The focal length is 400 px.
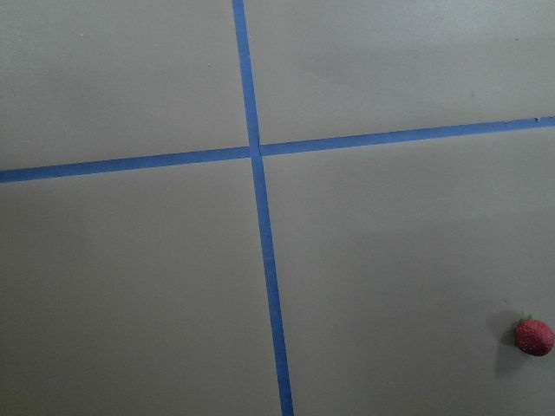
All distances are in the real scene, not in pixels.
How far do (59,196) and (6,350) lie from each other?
128mm

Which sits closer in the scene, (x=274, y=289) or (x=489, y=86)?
(x=274, y=289)

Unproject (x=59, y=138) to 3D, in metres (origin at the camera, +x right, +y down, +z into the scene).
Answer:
(-0.179, -0.059, 0.330)

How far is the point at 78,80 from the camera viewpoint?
1.100ft

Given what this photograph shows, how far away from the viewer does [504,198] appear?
365mm

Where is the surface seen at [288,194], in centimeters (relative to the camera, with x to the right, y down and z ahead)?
(0.9, -1.4, 34.6)

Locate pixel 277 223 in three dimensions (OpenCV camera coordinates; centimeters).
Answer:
(-0.1, 1.1, 34.3)

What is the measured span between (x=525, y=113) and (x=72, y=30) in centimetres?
40.7

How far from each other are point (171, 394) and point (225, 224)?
0.14 meters

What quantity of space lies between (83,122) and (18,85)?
0.200 feet

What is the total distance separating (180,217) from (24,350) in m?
0.16

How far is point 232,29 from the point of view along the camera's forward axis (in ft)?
1.15

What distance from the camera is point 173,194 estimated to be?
33.6 cm

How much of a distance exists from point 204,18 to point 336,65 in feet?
0.40

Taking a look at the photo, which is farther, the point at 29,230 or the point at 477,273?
the point at 477,273

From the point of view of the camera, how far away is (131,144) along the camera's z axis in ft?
1.10

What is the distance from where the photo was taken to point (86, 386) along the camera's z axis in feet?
1.05

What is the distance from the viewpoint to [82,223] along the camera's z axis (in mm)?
328

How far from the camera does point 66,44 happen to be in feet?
1.10

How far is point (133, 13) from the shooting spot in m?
0.34

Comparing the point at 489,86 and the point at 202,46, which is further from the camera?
the point at 489,86
